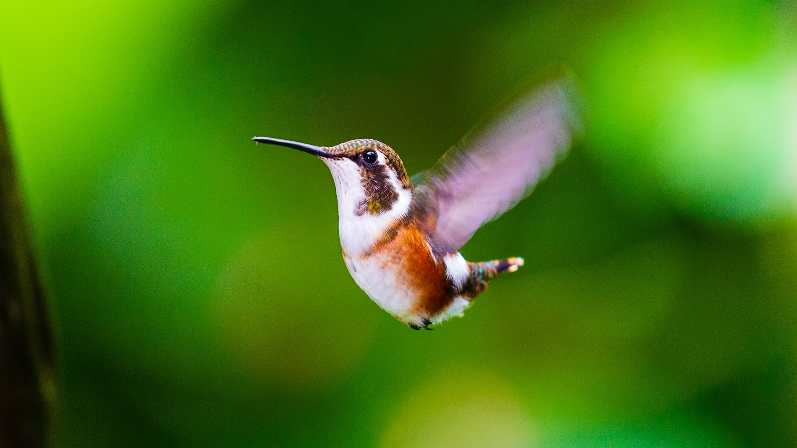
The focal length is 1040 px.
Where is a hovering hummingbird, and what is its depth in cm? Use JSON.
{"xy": [441, 203], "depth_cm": 23.9}
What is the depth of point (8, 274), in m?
0.301
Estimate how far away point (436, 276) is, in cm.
22.9
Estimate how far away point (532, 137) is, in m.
0.233
